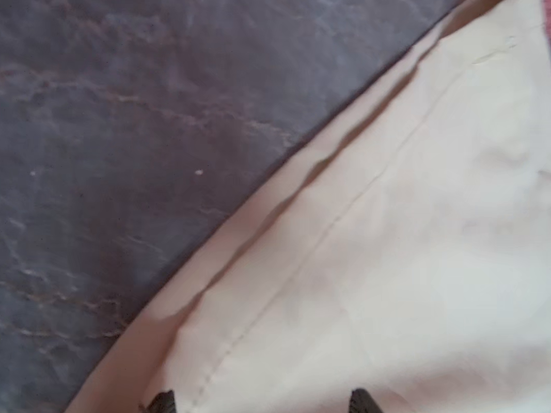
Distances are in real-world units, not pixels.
The direct distance between the spot at column 479, row 78 and the spot at column 306, row 146 works out to thirteen centimetres.
The straight-line distance between the spot at column 111, row 213 and the spot at column 256, row 3 is nine centimetres.
Seen from the camera, the spot at column 479, row 78 lies further off than the spot at column 325, row 247 by about six centimetres.
